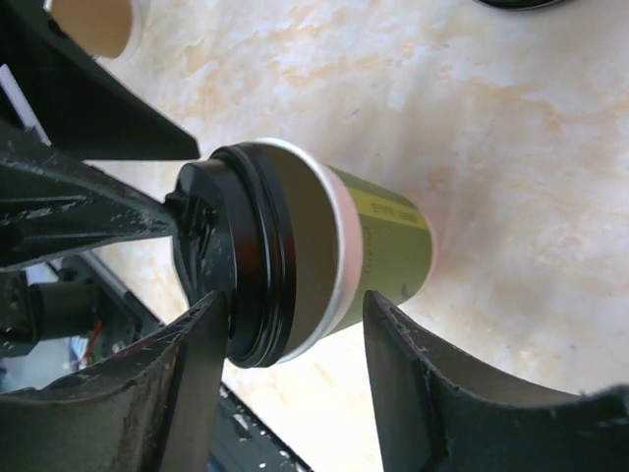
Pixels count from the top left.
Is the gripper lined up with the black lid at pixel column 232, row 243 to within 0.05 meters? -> yep
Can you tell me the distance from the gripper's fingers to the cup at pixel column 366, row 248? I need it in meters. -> around 0.033 meters
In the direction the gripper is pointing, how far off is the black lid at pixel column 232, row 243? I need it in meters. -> around 0.006 meters
